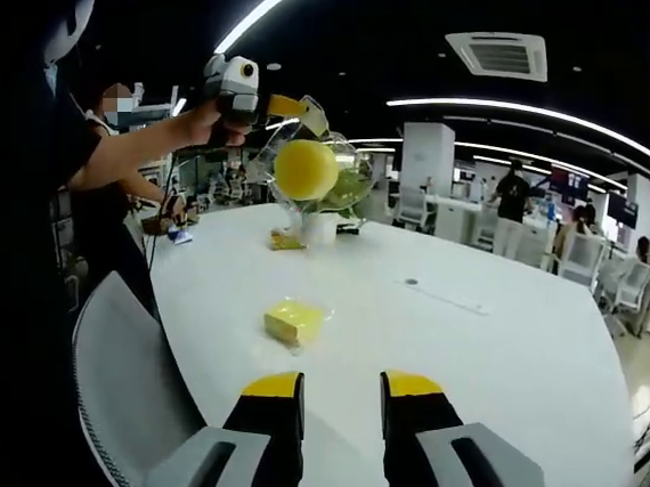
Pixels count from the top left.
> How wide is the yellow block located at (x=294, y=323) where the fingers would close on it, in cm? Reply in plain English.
For the yellow block located at (x=294, y=323), the width is 10.3 centimetres.
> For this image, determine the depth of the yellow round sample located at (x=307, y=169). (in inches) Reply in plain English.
The distance from the camera to the yellow round sample located at (x=307, y=169) is 9.7 inches.
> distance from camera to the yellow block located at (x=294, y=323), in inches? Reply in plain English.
Along the camera's viewing axis, the yellow block located at (x=294, y=323) is 15.9 inches out.
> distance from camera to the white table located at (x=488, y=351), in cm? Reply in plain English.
From where the picture was taken, the white table located at (x=488, y=351) is about 38.5 centimetres away.
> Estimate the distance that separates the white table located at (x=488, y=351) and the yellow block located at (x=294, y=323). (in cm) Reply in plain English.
The distance of the white table located at (x=488, y=351) from the yellow block located at (x=294, y=323) is about 37.3 centimetres.
